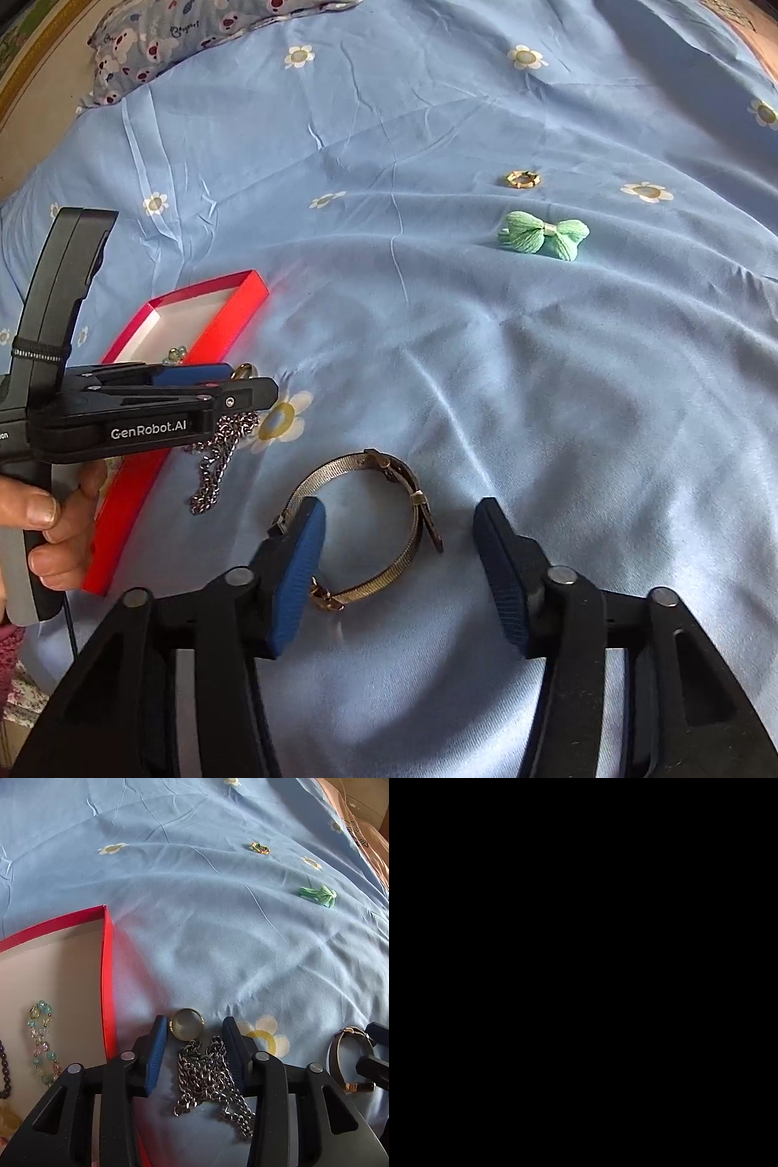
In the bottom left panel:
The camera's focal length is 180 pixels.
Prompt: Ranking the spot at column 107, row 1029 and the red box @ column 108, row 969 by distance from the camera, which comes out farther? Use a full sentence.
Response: As for the spot at column 107, row 1029 and the red box @ column 108, row 969, the farther away is the red box @ column 108, row 969.

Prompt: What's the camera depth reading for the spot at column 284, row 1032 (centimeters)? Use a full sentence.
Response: The depth of the spot at column 284, row 1032 is 11.8 cm.

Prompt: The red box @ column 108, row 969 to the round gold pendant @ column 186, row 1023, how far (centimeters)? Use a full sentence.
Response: Going straight from the red box @ column 108, row 969 to the round gold pendant @ column 186, row 1023 covers 6.7 cm.

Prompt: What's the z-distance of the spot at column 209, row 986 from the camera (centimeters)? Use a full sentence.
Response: Relative to the camera, the spot at column 209, row 986 sits at a depth of 13.3 cm.

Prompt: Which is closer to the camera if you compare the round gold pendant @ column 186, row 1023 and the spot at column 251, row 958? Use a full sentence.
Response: Looking at the round gold pendant @ column 186, row 1023 and the spot at column 251, row 958, the camera sits closer to the round gold pendant @ column 186, row 1023.

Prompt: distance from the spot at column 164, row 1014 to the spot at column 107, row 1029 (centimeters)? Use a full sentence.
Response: Taking depth into account, the spot at column 164, row 1014 and the spot at column 107, row 1029 are 4.1 cm apart.

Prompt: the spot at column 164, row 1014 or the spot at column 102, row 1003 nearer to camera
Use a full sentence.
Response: The nearer to the camera, of the spot at column 164, row 1014 and the spot at column 102, row 1003, is the spot at column 102, row 1003.

